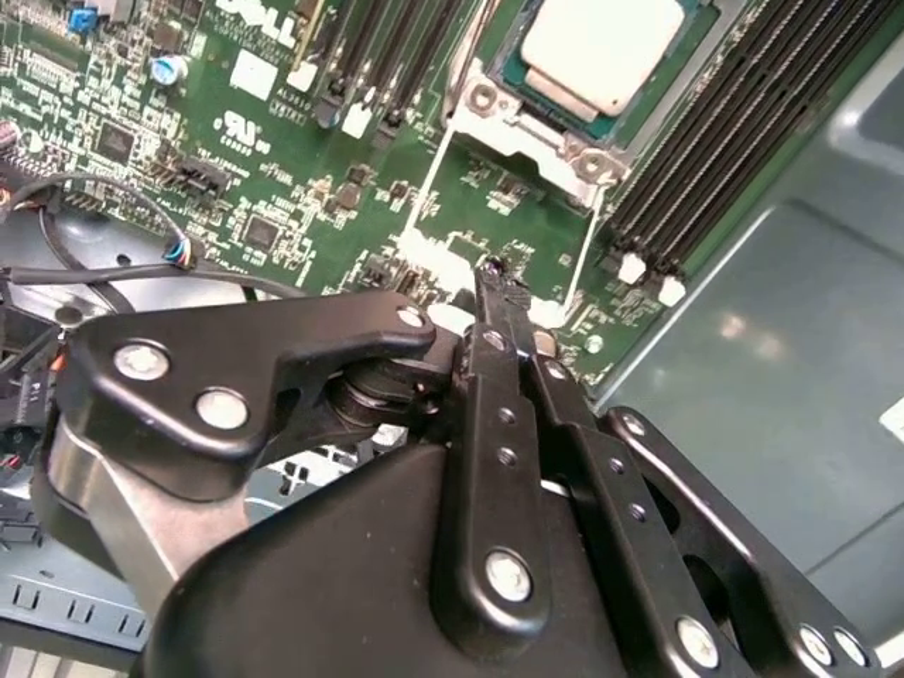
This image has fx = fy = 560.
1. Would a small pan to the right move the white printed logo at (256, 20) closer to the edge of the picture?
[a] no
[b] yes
[b] yes
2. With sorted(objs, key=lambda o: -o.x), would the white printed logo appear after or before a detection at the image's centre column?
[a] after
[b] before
[a] after
